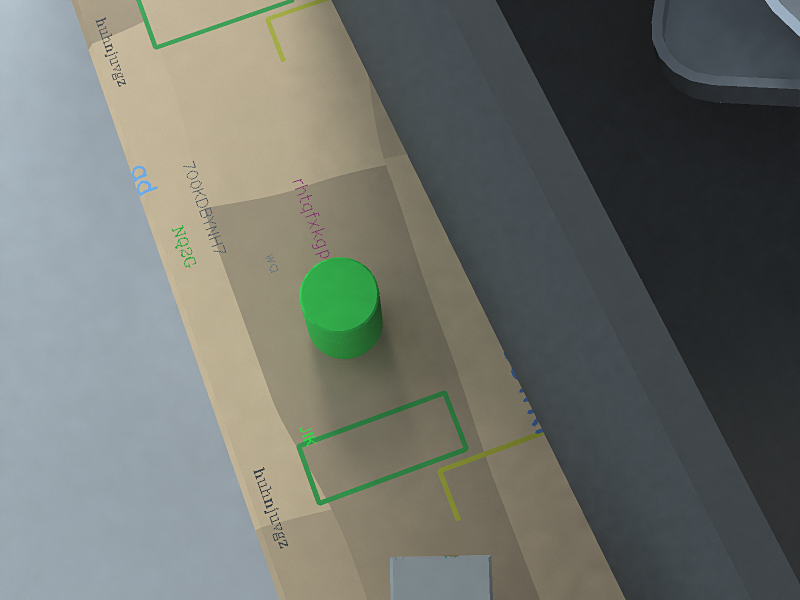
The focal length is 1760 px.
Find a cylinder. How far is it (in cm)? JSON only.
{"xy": [341, 307], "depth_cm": 53.4}
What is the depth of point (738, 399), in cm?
55.3
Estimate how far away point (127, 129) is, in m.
0.587
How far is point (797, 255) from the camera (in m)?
0.566
